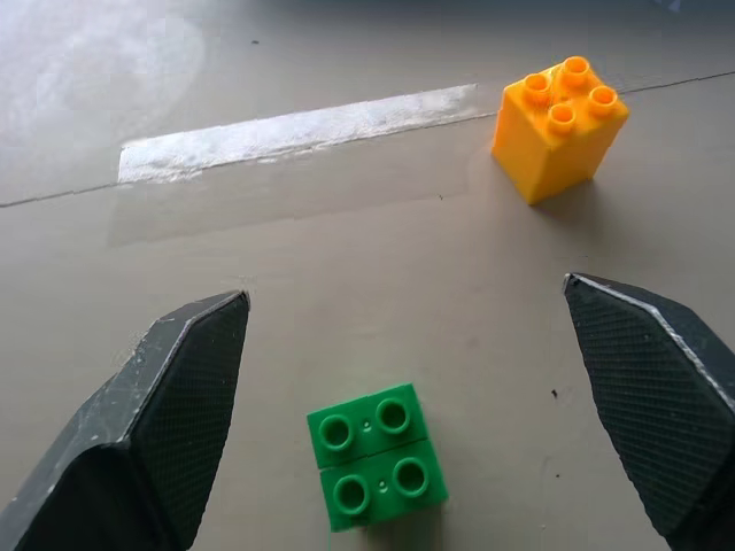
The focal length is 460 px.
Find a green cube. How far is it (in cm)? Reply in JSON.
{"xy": [376, 448], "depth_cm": 12.4}
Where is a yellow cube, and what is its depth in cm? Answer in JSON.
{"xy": [559, 126], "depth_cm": 15.1}
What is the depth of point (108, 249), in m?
0.191
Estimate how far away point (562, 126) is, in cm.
15.0
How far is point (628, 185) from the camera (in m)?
0.177
